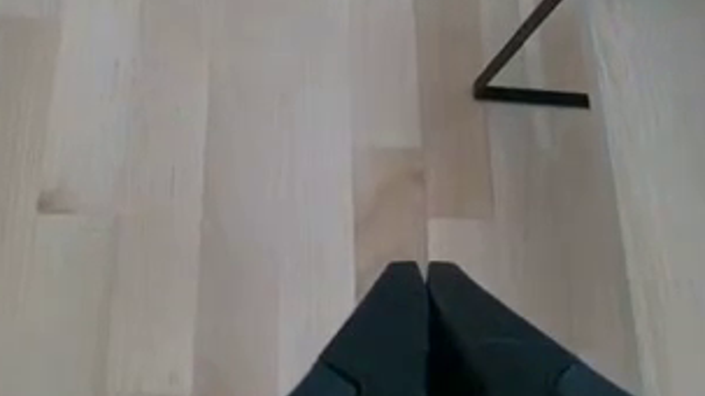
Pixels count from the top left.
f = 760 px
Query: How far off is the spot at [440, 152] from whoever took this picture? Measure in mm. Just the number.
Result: 503
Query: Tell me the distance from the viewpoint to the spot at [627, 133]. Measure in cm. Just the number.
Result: 36.2
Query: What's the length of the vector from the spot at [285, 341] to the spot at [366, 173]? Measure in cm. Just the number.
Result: 11.9
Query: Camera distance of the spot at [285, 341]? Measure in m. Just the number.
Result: 0.440
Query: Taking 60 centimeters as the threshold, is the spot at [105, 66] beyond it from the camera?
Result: Nope
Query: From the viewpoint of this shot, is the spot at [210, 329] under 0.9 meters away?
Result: Yep
